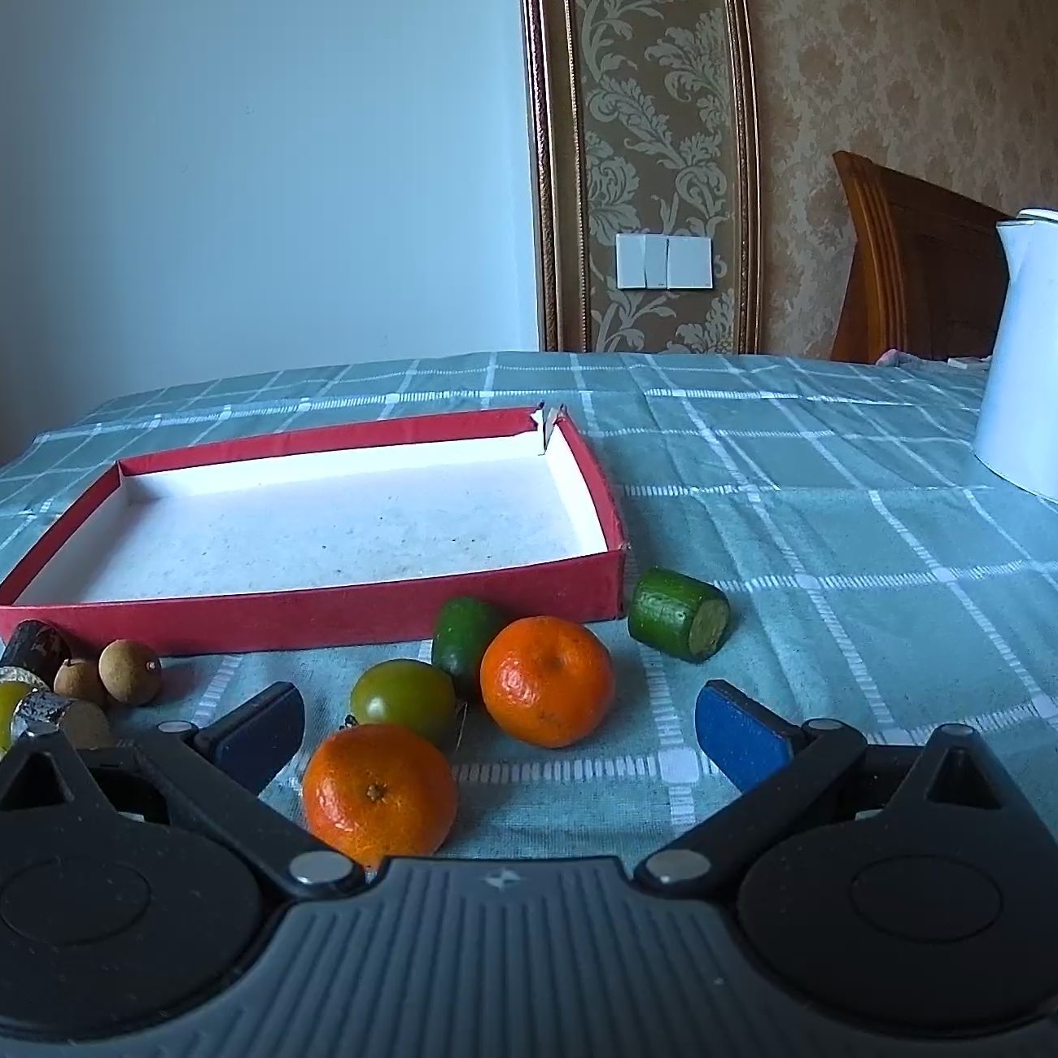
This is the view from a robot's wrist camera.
> In the camera view, does sliding the tangerine at pixel (379, 796) away from the cut green cylinder at pixel (679, 613) mean moving it right or left?
Left.
> If you stuck a marker halfway between the cut green cylinder at pixel (679, 613) and the tangerine at pixel (379, 796), which side of the marker would the tangerine at pixel (379, 796) be on, left or right?
Left.
> Would the cut green cylinder at pixel (679, 613) lead if the cut green cylinder at pixel (679, 613) and the tangerine at pixel (379, 796) got reeled in toward the camera together?
No.
> Splitting the photo down the middle, which half would be safe to throw away if the part of the red tray at pixel (312, 607) is needed, right or left?
Right.
> If the lens is focused on the tangerine at pixel (379, 796), should I tell the photographer to turn the focus nearer or farther to sharpen the dark green fruit at pixel (465, 633)?
Farther.
> Is the horizontal gap from the red tray at pixel (312, 607) to the right edge bigger than half the image width?
Yes.
